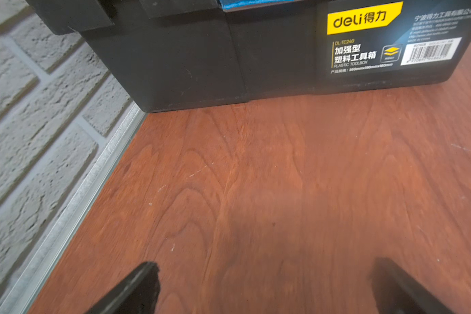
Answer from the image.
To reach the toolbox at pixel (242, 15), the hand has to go left.
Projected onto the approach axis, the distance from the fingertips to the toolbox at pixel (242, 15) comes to 0.130 m.
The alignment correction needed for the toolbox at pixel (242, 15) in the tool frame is 0.019 m to the left and 0.087 m up.
